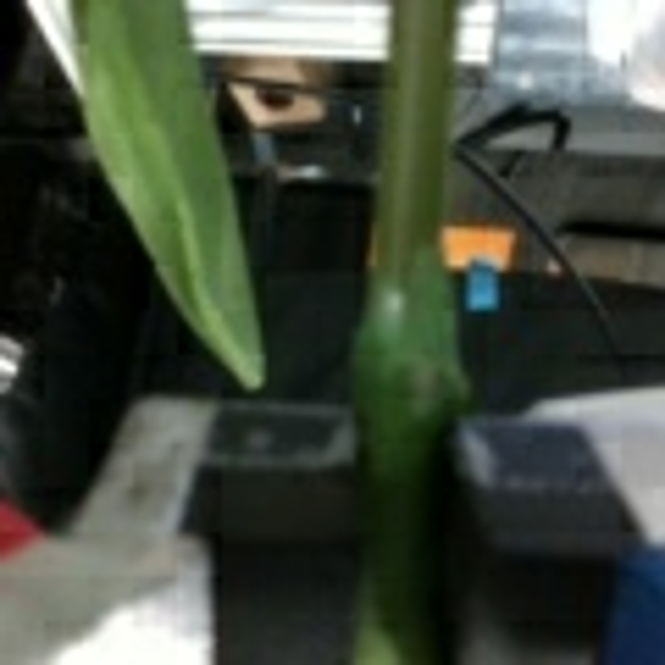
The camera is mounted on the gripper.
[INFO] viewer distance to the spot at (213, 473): 2.4 in
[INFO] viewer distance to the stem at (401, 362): 2.7 in
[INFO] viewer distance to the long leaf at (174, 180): 3.1 in
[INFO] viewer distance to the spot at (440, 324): 2.8 in
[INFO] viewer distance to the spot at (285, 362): 43.0 in
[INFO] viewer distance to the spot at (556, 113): 61.6 in
